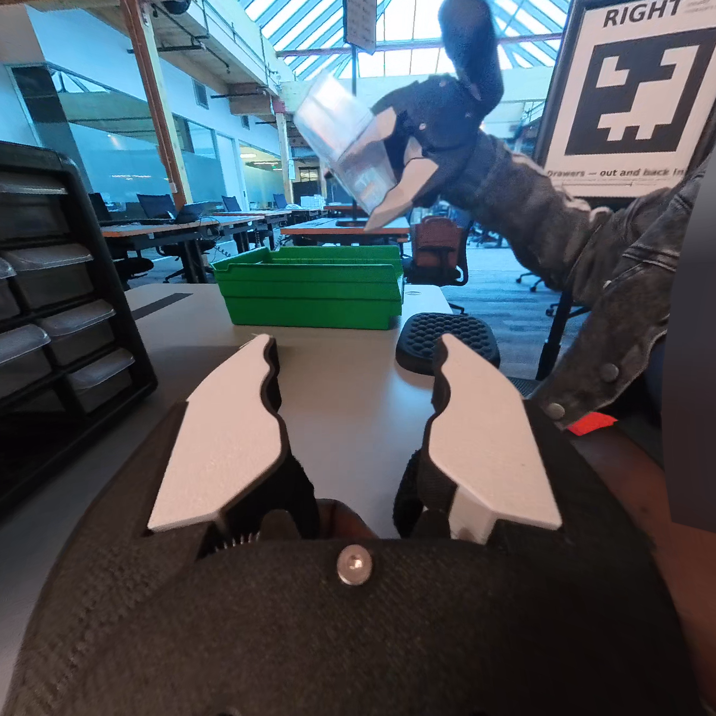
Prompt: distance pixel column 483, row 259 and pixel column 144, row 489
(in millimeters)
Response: 5293 mm.

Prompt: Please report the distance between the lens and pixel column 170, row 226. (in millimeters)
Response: 2298 mm.

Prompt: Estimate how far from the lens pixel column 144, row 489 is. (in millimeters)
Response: 65 mm.

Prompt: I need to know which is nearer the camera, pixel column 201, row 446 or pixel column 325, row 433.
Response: Pixel column 201, row 446.

